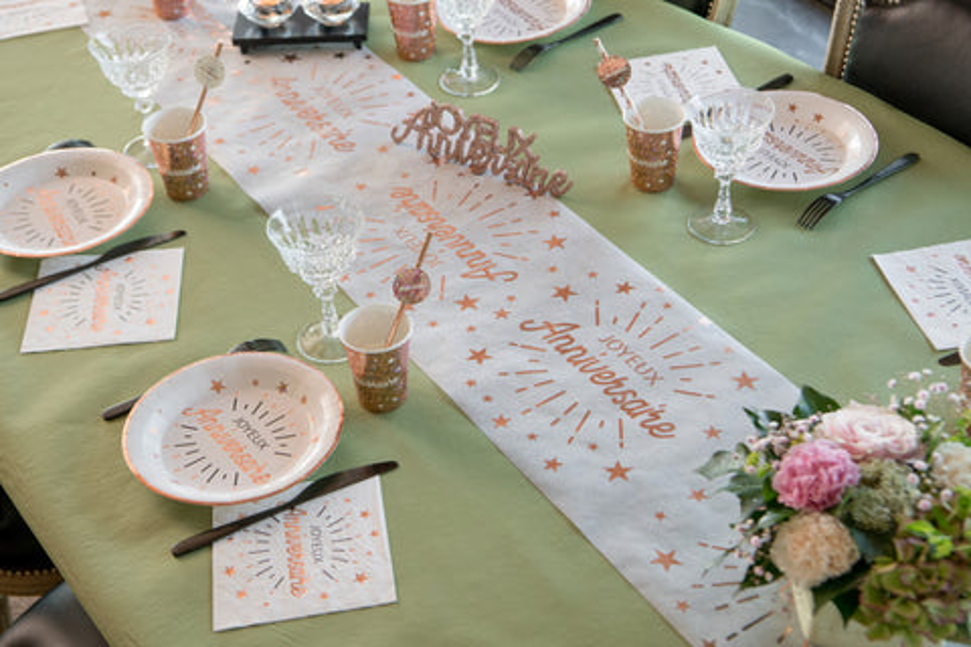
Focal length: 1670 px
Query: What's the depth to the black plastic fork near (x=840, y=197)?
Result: 73.2 inches
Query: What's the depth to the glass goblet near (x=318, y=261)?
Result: 66.8 inches
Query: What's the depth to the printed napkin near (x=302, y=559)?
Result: 59.8 inches
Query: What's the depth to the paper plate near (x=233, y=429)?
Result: 64.4 inches
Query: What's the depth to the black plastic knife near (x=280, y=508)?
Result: 61.2 inches
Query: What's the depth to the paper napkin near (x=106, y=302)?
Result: 70.8 inches
